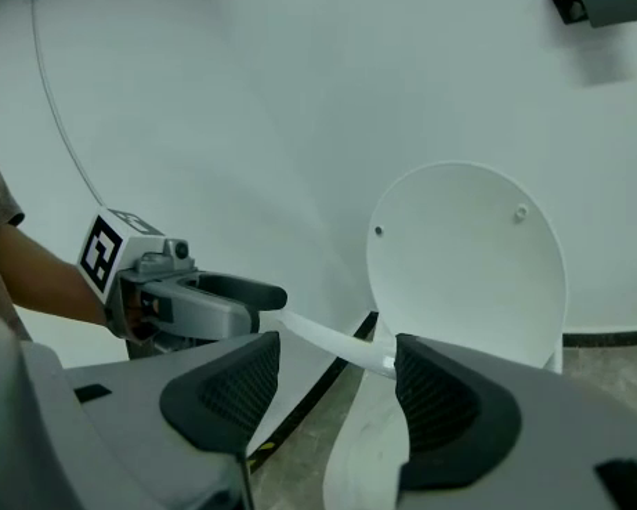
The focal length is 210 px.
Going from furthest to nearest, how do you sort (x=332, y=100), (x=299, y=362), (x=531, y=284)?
(x=299, y=362), (x=332, y=100), (x=531, y=284)

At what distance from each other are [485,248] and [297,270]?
0.760m

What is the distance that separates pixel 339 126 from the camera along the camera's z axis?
2.075ft

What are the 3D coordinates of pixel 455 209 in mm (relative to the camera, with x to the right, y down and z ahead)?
(211, -66, 277)

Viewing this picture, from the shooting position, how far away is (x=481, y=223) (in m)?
0.254

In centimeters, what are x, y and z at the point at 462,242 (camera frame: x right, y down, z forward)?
(23.2, -1.5, 29.3)

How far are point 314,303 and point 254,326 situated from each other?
85.2 centimetres

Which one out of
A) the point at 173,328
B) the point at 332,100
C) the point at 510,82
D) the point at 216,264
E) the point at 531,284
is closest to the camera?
the point at 173,328

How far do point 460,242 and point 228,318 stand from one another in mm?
337

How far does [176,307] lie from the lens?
0.474 ft

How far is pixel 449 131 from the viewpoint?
42.0cm

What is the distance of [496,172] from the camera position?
0.670 ft

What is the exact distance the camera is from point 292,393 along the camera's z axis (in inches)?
33.95

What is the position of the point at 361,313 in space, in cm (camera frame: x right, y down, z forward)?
(23.9, 33.4, 116.6)

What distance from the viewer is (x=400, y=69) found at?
1.294ft

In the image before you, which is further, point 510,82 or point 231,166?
point 231,166

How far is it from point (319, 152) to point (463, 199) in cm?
63.6

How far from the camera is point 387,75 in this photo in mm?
425

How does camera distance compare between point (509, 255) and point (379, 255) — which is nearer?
point (509, 255)

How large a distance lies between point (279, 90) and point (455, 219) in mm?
835

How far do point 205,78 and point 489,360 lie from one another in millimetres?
1110

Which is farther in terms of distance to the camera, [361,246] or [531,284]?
[361,246]

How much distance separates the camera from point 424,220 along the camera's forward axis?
32.7 cm
